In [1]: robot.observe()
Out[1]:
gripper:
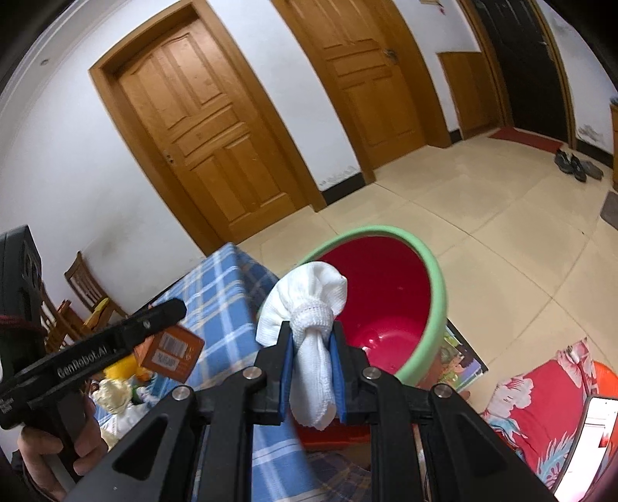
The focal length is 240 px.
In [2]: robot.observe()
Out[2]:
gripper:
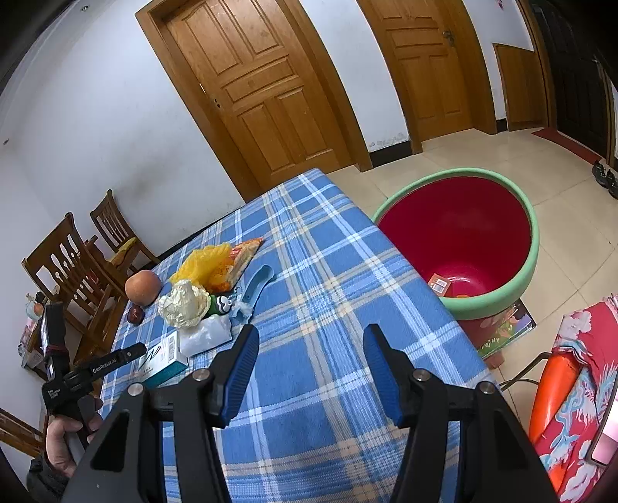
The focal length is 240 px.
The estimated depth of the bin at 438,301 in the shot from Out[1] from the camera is 0.6ft.
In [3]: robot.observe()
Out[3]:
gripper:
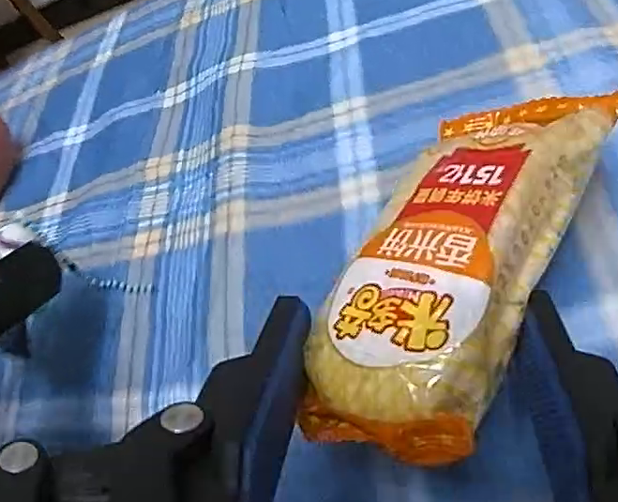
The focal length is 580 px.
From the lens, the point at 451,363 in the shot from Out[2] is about 0.5ft away.
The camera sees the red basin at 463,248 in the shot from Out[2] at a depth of 1.3ft.
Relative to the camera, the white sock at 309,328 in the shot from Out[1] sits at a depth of 0.4ft.
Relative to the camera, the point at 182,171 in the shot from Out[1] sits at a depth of 5.0ft.
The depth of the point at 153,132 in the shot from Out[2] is 4.0ft.
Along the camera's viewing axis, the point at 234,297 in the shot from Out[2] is 1.0ft out.
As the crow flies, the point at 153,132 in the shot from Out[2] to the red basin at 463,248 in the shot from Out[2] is 6.2ft.
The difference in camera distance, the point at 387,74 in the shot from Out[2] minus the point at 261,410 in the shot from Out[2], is 3.2ft.
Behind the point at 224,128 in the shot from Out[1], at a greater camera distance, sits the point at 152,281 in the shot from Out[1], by 0.7ft.
